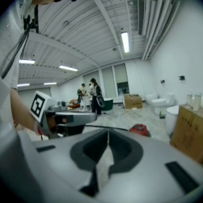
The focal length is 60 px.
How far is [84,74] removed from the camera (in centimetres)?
467.8

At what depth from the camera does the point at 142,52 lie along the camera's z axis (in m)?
2.335

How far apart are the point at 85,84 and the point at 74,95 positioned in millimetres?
1699

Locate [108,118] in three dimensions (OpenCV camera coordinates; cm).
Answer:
(25.7, 60.5, 207.4)

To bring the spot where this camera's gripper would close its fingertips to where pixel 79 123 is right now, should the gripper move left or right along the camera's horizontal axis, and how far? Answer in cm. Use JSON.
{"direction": "left", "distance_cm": 6.0}

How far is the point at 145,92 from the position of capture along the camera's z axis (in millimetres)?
2932

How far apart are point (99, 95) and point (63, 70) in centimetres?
325.0

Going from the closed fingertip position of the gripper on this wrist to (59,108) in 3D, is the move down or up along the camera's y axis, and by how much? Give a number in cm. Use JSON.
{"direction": "up", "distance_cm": 3.0}

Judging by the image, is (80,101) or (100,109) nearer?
(100,109)

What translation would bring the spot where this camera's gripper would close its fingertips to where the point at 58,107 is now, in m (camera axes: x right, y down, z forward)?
(-0.126, -0.033, 0.043)

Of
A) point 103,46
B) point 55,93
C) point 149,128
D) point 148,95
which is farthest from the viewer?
point 55,93

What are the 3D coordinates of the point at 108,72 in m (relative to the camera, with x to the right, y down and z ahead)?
(0.463, -2.029, 3.919)

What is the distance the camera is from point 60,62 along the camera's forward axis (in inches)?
105.11

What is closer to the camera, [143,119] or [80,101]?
[143,119]

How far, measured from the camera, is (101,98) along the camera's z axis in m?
2.587

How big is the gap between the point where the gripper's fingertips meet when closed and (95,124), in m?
1.855

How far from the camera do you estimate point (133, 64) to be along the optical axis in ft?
9.827

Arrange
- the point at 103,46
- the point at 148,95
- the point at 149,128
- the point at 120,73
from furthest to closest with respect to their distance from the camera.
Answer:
the point at 120,73, the point at 148,95, the point at 103,46, the point at 149,128

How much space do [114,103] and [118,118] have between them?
7.592 ft

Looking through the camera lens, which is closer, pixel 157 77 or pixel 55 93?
pixel 157 77

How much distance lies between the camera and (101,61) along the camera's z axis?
135.63 inches

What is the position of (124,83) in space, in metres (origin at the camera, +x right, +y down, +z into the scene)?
(1.485, -1.192, 3.629)

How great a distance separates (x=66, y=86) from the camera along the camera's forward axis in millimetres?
5870

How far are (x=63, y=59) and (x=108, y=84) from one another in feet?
10.288

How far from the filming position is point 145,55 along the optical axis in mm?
2187

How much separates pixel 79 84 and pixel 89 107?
2.235 m

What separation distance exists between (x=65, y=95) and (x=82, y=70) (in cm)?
346.5
